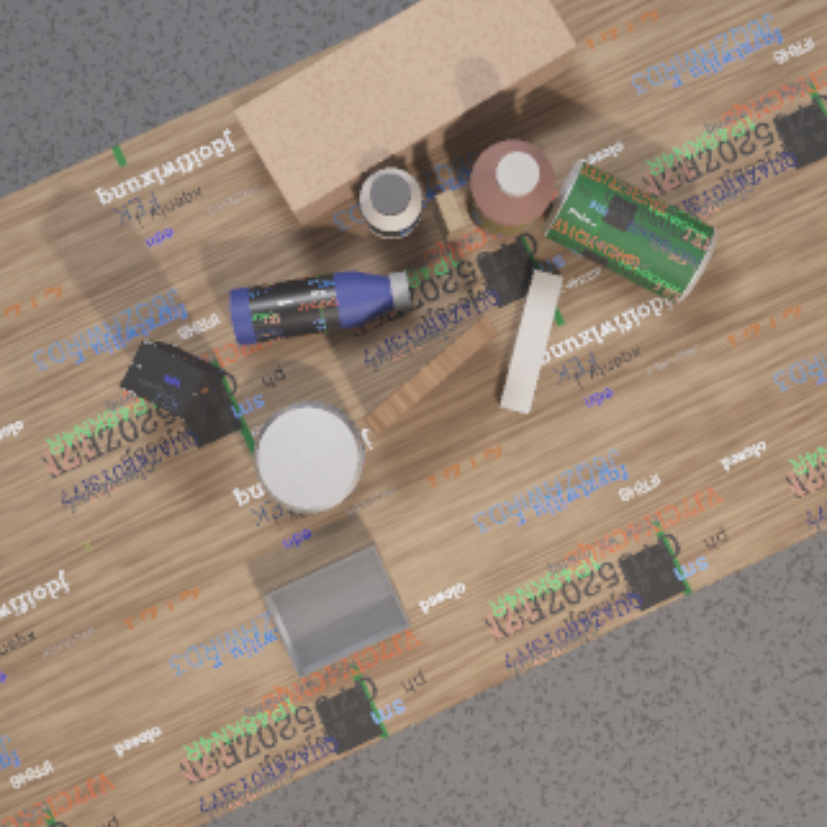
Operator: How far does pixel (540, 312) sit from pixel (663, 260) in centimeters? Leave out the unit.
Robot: 10.9
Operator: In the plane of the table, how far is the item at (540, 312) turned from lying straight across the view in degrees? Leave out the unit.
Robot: 76
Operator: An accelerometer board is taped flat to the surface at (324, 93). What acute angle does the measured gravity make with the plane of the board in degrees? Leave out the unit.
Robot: 90
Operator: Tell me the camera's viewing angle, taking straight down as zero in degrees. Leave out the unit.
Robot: 2
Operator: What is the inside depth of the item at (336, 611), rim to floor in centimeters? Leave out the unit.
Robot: 2.4
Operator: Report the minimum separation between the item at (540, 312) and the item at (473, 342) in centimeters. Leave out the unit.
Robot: 2.0
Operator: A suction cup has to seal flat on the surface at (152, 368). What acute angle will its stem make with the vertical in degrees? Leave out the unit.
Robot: 0
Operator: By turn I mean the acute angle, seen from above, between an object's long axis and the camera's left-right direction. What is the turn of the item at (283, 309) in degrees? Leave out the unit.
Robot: 9
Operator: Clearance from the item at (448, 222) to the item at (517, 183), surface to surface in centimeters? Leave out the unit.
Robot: 1.3
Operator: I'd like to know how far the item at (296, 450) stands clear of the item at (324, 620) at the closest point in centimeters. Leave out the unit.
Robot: 4.0
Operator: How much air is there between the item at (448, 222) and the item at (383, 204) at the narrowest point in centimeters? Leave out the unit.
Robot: 0.9
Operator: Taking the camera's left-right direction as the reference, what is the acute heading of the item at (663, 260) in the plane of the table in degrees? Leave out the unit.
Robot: 27
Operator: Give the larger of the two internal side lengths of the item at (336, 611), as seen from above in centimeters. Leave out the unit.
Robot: 9.1
